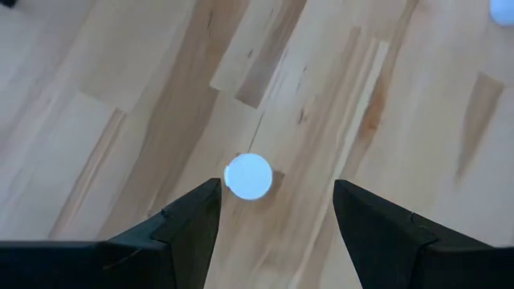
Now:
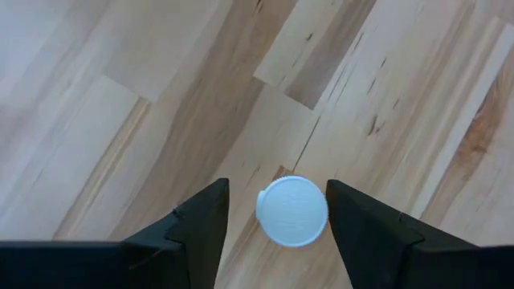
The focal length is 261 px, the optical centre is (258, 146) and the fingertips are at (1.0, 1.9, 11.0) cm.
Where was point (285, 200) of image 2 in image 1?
[246, 169]
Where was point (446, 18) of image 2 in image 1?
[343, 37]
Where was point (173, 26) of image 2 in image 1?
[139, 48]
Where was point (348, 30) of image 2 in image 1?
[277, 47]
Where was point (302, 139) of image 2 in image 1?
[251, 131]
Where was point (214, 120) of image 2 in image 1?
[181, 122]
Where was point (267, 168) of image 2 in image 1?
[228, 155]
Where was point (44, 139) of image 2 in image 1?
[29, 151]
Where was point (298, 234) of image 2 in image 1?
[255, 192]
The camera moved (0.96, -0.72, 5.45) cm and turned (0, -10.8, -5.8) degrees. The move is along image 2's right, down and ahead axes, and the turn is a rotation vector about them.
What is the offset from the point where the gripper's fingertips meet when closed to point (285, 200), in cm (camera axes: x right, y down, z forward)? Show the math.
Same point in image 1: (246, 169)
Lens distortion: small
Corrected for the turn = (246, 169) rotated by (0, 10.8, 5.8) degrees = (293, 170)
Shift in y = 170 - 200 = -30 px
Pixels from centre = 170 - 146 = 24 px
Depth = (focal length * move down - pixels from centre * move ahead) / shift = (261 * (-0.72) - 24 * 5.45) / (-30) = (-187.92 - 130.8) / (-30) = -318.72 / (-30) = 10.6 cm
Right of the camera = (x - centre x) * depth / focal length = (285 - 258) * 10.6 / 261 = 1.1 cm
Down from the camera = (y - centre y) * depth / focal length = (200 - 146) * 10.6 / 261 = 2.2 cm
From the fingertips = (right, down, depth) - fingertips = (1.1, 2.2, 10.6) - (1.0, 1.9, 11.0) = (0.1, 0.3, -0.4) cm
Is that point where the fingertips would close? yes
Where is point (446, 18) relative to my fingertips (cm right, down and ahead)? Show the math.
Same point in image 1: (343, 37)
Lens distortion: small
Corrected for the turn = (343, 37) rotated by (0, 10.8, 5.8) degrees = (414, 40)
Shift in x = 414 - 446 = -32 px
Pixels from centre = 414 - 258 = 156 px
Depth = (focal length * move right - pixels from centre * move ahead) / shift = (261 * 0.96 - 156 * 5.45) / (-32) = (250.56 - 850.2) / (-32) = -599.64 / (-32) = 18.7 cm
Right of the camera ≈ 13.7 cm
Down from the camera ≈ -9.4 cm
From the fingertips = (right, down, depth) - fingertips = (13.7, -9.4, 18.7) - (1.0, 1.9, 11.0) = (12.7, -11.3, 7.7) cm
Is that point where the fingertips would close? no
